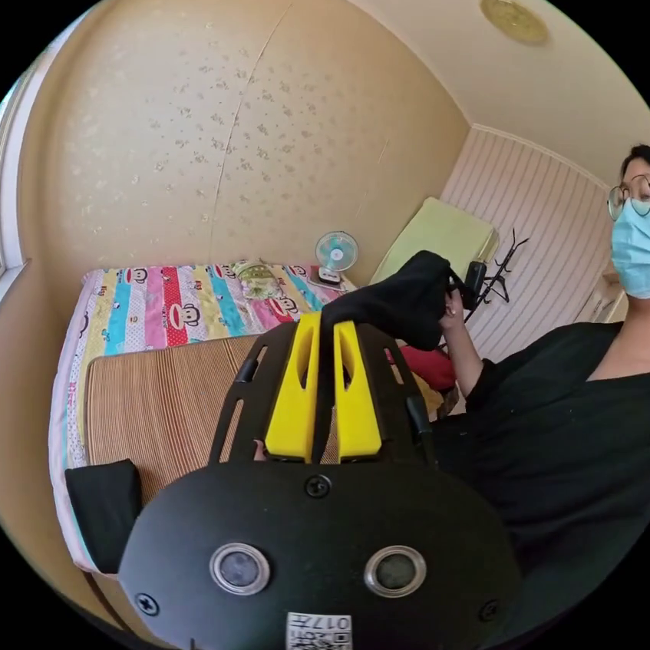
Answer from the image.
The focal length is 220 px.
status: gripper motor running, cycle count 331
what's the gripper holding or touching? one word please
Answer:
cloth
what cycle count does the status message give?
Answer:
331 cycles
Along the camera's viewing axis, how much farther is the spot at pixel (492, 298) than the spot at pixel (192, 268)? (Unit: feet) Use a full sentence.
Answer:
Behind the spot at pixel (192, 268), at a greater camera distance, sits the spot at pixel (492, 298), by 2.5ft.
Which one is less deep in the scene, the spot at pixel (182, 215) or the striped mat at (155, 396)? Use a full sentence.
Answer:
Out of the spot at pixel (182, 215) and the striped mat at (155, 396), closest to the camera is the striped mat at (155, 396).
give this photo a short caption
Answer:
gripper and black cloth in a bedroom
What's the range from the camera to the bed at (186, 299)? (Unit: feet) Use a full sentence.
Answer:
The image puts the bed at (186, 299) at a depth of 4.1ft.
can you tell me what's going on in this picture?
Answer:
a gripper with yellow jaws is over a bed with a colorful cover and a brown mat, while a person in a face mask and glasses holds some black fabric beside it.
